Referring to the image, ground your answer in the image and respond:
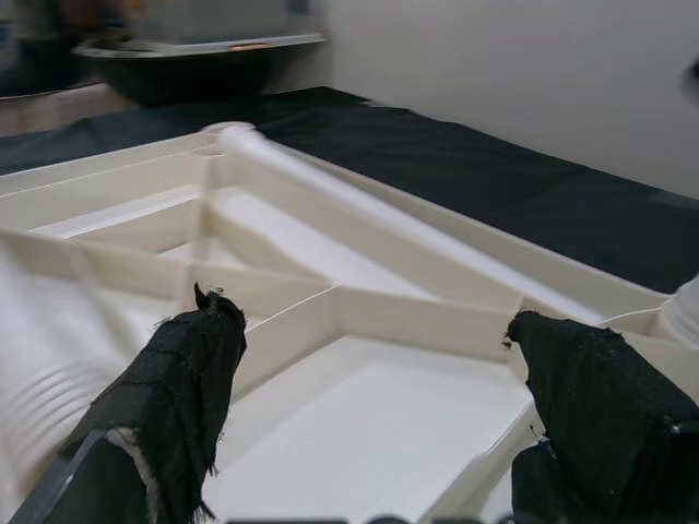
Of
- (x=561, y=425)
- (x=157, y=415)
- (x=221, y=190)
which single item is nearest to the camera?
(x=157, y=415)

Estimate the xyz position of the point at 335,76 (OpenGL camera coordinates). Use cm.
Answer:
(-4.2, 35.8, -85.3)

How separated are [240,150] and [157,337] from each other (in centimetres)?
40.3

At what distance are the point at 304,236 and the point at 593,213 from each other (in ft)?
0.902

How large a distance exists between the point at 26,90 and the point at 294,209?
2.679 ft

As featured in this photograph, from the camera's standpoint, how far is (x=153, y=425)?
0.062 m

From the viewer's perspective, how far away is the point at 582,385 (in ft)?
0.260

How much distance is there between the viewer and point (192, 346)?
3.05 inches

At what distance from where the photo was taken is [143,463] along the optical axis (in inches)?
2.37

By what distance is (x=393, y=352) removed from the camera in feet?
0.865

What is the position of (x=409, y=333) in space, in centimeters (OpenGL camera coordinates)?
(3.0, -4.1, -26.6)

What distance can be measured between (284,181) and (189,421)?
1.141 feet

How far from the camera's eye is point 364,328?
0.893 ft

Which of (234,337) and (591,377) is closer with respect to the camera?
(591,377)

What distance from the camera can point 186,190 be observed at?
44.6cm

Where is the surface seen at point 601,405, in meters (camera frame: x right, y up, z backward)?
(0.040, -0.023, -0.073)

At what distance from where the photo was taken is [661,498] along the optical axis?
6.4 cm

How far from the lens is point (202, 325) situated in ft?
0.278

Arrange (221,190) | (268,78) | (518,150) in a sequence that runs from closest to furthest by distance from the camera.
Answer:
(221,190), (518,150), (268,78)

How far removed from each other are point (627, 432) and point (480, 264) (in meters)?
0.226

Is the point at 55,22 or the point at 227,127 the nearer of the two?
the point at 227,127

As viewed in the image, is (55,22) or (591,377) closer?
(591,377)

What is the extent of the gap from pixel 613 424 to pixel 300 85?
2.998 ft
